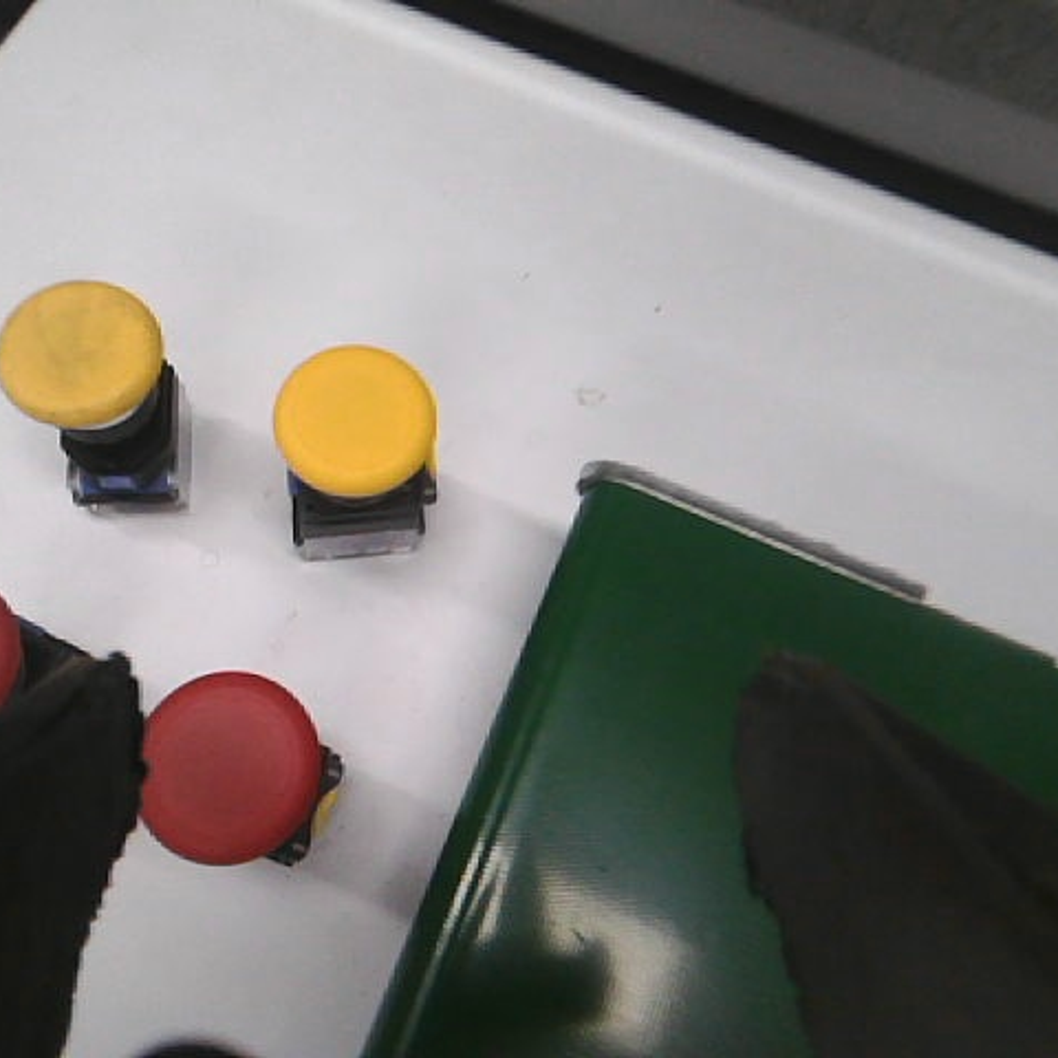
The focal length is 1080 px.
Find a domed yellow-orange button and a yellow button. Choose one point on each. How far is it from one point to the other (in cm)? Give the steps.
Domed yellow-orange button: at (82, 342), depth ~ 25.1 cm
Yellow button: at (358, 417), depth ~ 25.0 cm
Gap in the image plane ~ 6.6 cm
Depth gap = 25.1 - 25.0 = 0.1 cm
Distance = sqrt(gap in the image plane**2 + depth gap**2) = sqrt(6.6**2 + 0.1**2) = 6.6 cm
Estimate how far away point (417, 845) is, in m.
0.286
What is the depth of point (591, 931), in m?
0.221
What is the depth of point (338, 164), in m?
0.362
